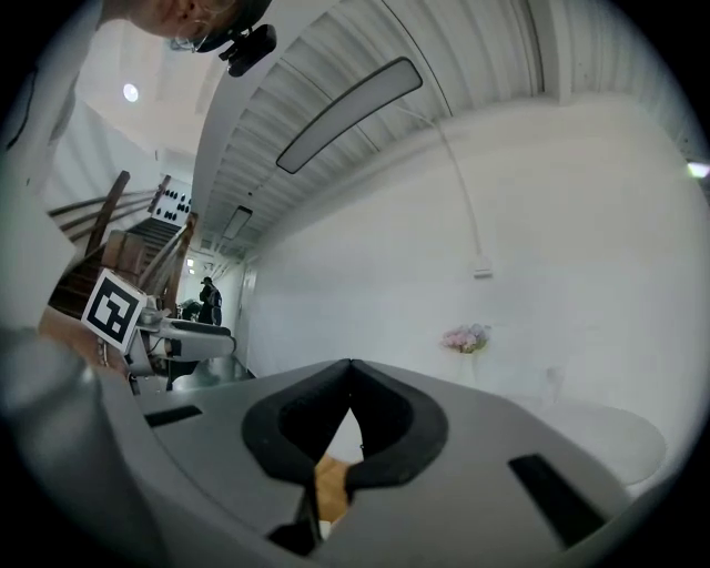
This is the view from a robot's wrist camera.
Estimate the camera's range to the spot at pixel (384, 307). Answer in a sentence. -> Along the camera's viewing axis, the spot at pixel (384, 307) is 100.9 centimetres out.
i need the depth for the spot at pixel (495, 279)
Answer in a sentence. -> Along the camera's viewing axis, the spot at pixel (495, 279) is 65.2 centimetres out.
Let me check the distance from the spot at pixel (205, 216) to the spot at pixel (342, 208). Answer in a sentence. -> Measured in 3D, the distance from the spot at pixel (205, 216) to the spot at pixel (342, 208) is 283.1 centimetres.
